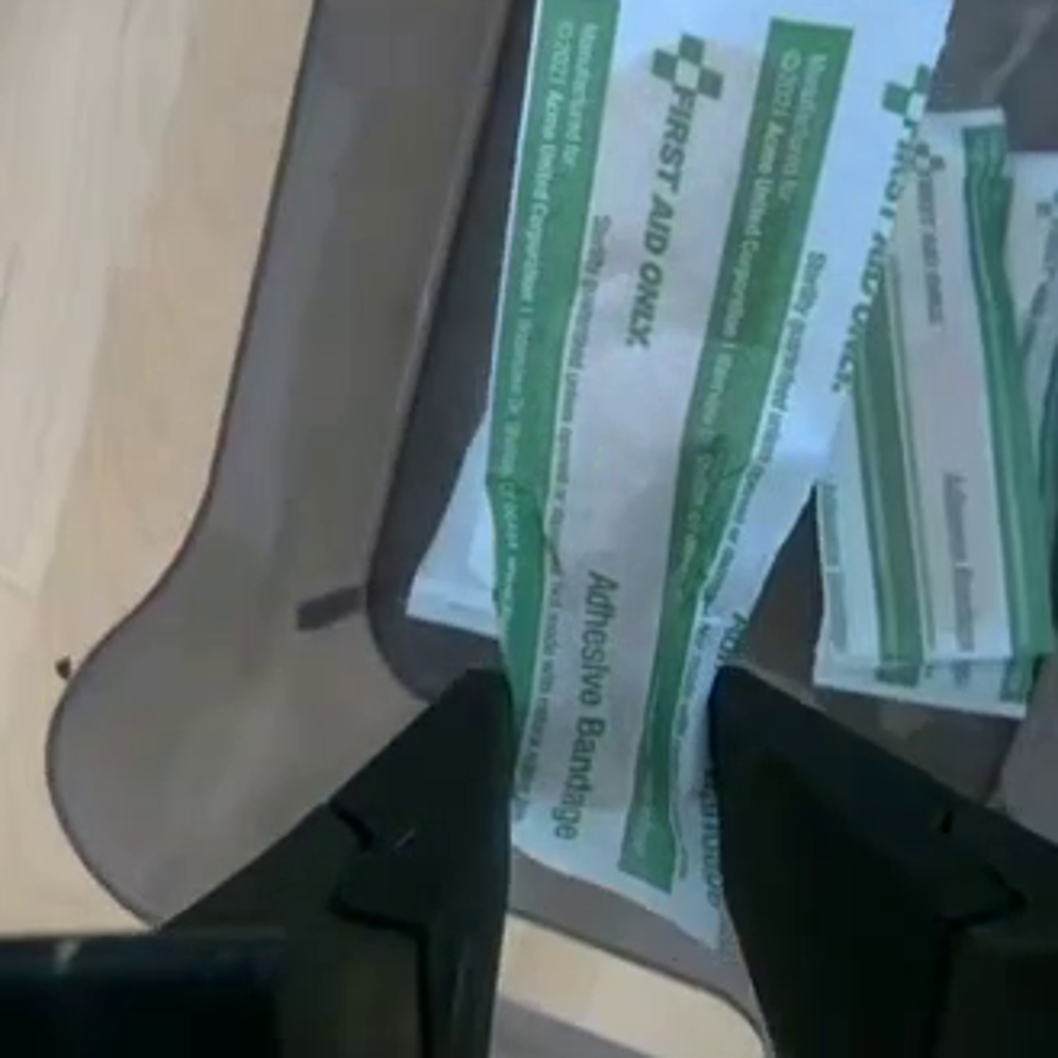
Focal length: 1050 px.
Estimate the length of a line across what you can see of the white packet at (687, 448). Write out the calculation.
True size ≈ 3.1 cm
Edges: (487, 422), (822, 467)
Size in the image = √((822 − 487)² + (467 − 422)²) = 338 px
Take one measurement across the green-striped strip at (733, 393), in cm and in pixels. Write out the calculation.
True size ≈ 7.9 cm
Edges: (632, 872), (811, 26)
Size in the image = √((811 − 632)² + (872 − 26)²) = 865 px
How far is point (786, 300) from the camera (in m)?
0.088
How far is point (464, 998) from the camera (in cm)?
7.4
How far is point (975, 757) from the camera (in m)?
0.173
